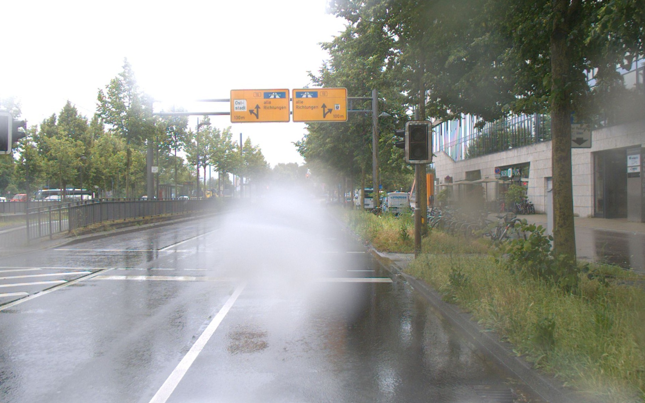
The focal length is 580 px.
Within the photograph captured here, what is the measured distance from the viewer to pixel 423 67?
17.3 m

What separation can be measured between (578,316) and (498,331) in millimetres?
899

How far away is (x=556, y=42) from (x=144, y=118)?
79.4ft

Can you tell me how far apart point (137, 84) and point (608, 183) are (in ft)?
92.7

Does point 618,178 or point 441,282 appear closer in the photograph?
point 441,282

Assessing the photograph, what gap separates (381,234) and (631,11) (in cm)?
1254

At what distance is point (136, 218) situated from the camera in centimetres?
2688

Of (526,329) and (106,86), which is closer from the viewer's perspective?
(526,329)

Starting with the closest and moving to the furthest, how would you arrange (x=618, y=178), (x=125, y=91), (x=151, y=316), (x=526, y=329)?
(x=526, y=329), (x=151, y=316), (x=125, y=91), (x=618, y=178)

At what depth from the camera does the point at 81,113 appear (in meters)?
75.9

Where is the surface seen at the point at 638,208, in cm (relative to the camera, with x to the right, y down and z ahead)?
(1506, 31, 2789)

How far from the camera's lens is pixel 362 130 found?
123 feet

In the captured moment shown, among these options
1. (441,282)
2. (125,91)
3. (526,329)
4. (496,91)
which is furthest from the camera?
(125,91)

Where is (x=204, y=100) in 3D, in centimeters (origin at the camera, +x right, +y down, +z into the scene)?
(-640, -523, 3168)

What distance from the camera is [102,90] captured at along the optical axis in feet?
87.8

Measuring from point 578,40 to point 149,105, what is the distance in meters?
23.4

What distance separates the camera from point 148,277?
1077cm

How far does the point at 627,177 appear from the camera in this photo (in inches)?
1127

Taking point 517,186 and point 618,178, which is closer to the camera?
point 618,178

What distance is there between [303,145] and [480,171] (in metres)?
18.9

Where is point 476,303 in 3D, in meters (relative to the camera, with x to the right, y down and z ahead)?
(1.93, 1.22, 7.35)

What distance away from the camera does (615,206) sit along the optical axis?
32813 millimetres

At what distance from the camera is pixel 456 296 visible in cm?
804
